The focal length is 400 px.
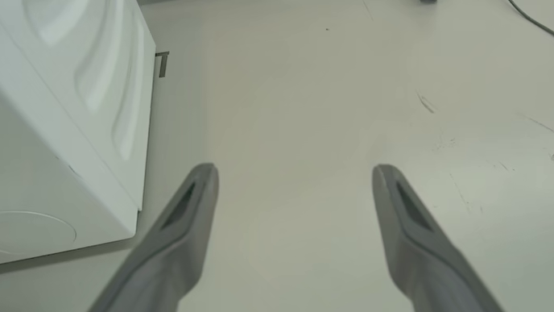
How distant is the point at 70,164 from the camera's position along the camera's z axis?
0.368 meters

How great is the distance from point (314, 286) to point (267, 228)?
9.6cm

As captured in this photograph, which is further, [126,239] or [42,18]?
[126,239]

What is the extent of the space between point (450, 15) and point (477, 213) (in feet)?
1.473

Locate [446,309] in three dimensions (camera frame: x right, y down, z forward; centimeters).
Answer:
(2.9, 2.6, 6.8)

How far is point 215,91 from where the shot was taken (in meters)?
0.693

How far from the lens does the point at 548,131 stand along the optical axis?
1.886 ft

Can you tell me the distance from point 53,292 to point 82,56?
29.0cm

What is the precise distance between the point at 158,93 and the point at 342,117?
32.9 cm

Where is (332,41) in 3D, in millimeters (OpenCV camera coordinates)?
(106, -220, 754)

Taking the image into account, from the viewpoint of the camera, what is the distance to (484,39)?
0.714 metres

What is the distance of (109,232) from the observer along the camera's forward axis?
0.473 metres

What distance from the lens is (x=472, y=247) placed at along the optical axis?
479 millimetres

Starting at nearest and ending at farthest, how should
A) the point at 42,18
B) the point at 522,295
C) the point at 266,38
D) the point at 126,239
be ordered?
the point at 42,18
the point at 522,295
the point at 126,239
the point at 266,38

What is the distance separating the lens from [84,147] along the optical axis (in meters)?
0.397

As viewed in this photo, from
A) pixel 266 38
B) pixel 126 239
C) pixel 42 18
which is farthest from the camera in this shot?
pixel 266 38

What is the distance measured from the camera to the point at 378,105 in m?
0.640

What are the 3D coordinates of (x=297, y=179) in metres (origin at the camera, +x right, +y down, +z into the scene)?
(0.029, 0.033, 0.563)

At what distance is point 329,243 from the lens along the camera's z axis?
497 millimetres

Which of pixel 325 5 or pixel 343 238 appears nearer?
pixel 343 238

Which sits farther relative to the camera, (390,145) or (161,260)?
(390,145)

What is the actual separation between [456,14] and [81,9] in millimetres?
675

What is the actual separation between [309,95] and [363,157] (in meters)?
0.154
